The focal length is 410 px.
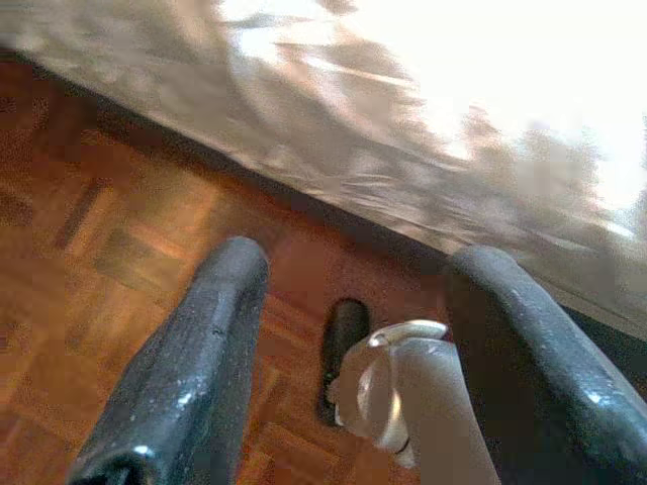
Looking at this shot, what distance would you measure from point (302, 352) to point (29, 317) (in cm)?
47.0

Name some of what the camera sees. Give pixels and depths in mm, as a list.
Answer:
- parquet floor (92, 284): 699 mm

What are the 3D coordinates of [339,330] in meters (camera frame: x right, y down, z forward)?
(0.029, 0.148, 0.672)

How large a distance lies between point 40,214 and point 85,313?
0.194m

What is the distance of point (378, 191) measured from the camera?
0.368m

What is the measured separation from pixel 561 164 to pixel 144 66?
1.098 ft

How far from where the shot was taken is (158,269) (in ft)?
2.295

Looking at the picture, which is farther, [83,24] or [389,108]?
[83,24]

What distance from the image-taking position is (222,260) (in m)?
0.087

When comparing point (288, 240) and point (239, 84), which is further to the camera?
point (288, 240)

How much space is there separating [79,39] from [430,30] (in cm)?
28.5

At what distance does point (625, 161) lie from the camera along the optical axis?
26.7cm

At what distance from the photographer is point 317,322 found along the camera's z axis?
694mm

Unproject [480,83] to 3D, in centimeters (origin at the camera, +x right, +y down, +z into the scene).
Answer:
(10.8, -10.7, 27.2)

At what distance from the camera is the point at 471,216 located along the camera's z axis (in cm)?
32.7

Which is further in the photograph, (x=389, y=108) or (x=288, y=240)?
(x=288, y=240)

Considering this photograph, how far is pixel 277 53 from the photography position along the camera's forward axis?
286 mm

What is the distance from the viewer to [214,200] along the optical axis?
70.9 centimetres
